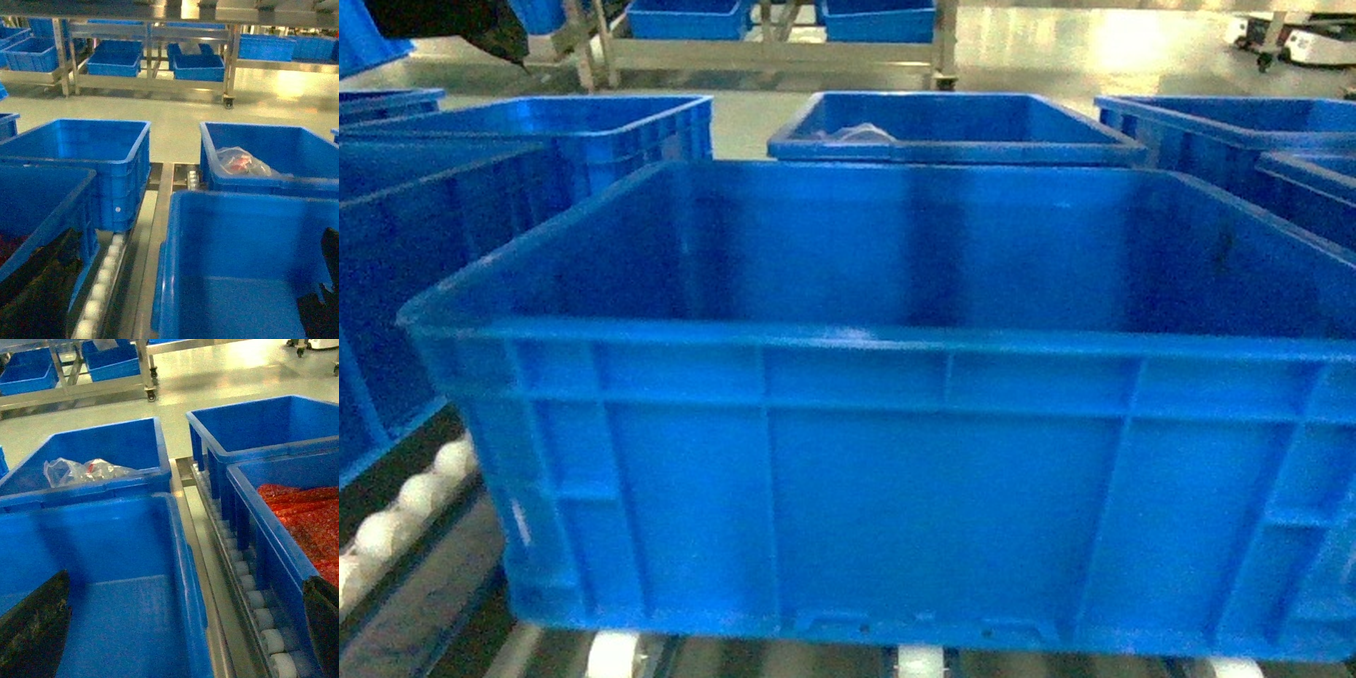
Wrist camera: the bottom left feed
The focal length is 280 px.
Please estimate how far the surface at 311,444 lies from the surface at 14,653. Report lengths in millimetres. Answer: ~547 millimetres
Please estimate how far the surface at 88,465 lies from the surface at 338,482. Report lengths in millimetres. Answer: ~605 millimetres
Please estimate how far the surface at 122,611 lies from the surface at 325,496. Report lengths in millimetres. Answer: ~377 millimetres
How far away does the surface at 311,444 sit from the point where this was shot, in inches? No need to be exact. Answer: ~20 inches
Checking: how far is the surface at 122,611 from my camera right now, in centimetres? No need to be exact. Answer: ~43 centimetres
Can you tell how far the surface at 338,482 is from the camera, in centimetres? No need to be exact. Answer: ~54 centimetres
